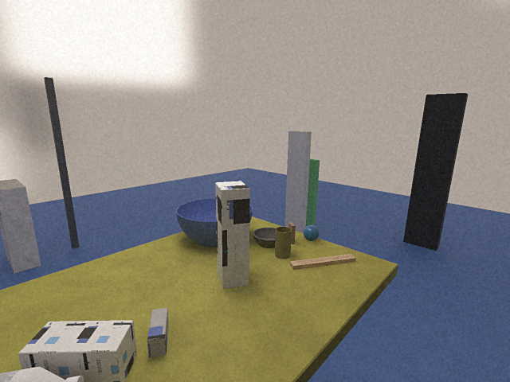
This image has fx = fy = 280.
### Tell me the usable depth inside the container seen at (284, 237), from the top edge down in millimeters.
59

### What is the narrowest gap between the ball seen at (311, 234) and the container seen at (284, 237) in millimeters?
84

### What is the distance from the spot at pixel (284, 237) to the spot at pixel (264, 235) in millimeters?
133

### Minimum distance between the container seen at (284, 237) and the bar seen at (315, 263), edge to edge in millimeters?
30

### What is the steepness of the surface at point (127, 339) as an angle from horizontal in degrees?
89

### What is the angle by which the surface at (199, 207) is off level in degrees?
78

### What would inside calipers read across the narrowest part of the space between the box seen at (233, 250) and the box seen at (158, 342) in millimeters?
122

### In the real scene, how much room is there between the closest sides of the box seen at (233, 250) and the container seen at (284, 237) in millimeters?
100

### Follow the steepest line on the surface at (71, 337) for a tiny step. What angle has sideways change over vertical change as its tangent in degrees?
90

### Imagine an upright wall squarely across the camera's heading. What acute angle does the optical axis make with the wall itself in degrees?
76

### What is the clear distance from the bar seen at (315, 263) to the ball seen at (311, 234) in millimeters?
94

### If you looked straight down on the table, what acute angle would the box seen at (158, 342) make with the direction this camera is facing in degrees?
14

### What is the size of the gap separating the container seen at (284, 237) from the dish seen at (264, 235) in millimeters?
12

